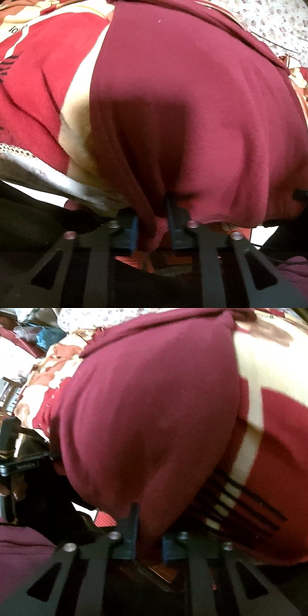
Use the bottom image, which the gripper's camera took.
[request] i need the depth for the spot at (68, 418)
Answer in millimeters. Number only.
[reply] 190
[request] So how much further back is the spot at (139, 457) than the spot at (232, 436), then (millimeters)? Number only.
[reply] 37
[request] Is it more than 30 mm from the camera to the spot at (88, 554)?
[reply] Yes
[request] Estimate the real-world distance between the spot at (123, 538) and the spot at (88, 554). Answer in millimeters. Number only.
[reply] 24
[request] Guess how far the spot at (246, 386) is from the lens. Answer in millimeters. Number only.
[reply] 81
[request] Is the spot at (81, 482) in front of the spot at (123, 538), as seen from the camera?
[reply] No
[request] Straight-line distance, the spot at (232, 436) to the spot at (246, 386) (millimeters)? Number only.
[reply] 44
